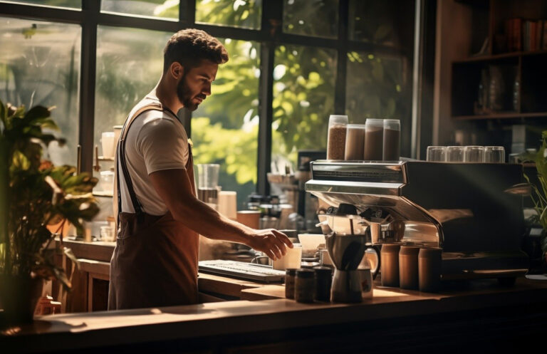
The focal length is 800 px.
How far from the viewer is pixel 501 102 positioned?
5.93m

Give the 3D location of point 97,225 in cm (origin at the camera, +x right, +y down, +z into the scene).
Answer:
(-110, 30, 500)

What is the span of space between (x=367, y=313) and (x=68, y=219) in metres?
0.93

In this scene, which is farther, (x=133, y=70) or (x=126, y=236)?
(x=133, y=70)

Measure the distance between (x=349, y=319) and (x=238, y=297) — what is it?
63cm

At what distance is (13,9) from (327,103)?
2456 millimetres

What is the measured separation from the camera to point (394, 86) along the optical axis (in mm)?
6512

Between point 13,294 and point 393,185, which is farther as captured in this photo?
point 393,185

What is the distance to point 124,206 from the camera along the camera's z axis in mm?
2711

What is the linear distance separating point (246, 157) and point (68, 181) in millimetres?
4395

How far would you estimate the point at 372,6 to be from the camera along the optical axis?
6.34m

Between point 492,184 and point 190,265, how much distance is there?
3.75ft

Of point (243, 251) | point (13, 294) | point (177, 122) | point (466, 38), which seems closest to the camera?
point (13, 294)

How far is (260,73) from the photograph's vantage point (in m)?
5.89

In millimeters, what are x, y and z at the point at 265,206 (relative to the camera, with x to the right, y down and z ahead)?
(-52, 190, 5062)

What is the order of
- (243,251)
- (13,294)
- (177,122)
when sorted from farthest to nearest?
(243,251) → (177,122) → (13,294)

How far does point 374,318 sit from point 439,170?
2.18 ft

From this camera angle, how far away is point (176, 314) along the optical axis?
6.82 feet

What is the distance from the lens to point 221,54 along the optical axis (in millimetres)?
2846

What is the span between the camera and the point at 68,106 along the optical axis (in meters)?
5.08

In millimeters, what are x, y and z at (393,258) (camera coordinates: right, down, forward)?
(418, 285, 2779)

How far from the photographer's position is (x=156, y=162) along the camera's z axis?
98.3 inches

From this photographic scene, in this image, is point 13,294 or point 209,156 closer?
point 13,294
